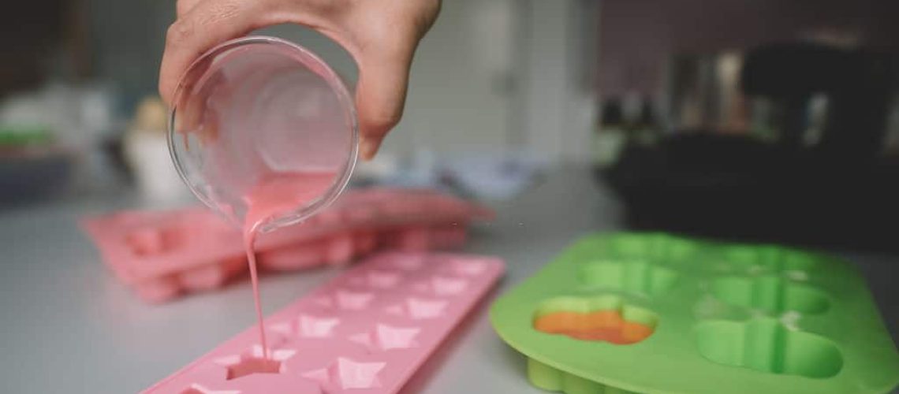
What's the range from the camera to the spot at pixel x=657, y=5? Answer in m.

0.557

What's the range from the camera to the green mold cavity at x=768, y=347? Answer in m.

0.338

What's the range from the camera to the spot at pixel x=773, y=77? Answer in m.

0.482

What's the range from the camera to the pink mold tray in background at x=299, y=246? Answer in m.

0.460

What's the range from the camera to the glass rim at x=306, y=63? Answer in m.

0.314

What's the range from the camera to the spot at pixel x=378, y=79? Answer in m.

0.323

